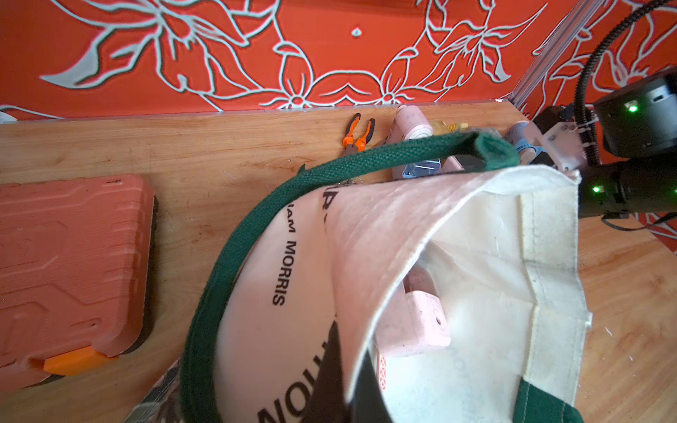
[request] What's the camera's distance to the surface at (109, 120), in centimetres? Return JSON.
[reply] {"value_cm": 40.9}
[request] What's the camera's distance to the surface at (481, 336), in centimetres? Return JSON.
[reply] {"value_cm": 22.2}
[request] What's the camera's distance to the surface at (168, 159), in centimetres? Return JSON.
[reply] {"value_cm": 38.1}
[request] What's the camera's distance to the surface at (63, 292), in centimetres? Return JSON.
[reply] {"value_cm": 21.2}
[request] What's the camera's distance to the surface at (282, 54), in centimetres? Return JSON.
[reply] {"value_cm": 44.6}
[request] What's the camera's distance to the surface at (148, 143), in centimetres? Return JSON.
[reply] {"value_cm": 39.5}
